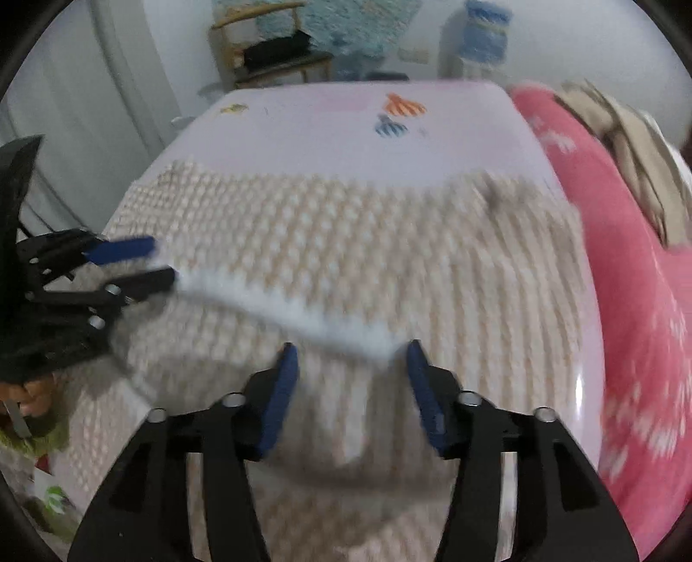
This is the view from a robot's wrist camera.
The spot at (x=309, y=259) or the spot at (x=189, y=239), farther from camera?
The spot at (x=189, y=239).
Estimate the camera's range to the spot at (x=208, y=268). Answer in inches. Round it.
6 inches.
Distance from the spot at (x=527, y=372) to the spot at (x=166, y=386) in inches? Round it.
7 inches.
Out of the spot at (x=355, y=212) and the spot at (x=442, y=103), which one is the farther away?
The spot at (x=442, y=103).
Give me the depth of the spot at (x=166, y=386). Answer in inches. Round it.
4 inches.
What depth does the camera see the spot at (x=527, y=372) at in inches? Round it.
4 inches.
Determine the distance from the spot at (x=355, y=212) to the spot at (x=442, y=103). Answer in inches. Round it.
11 inches.
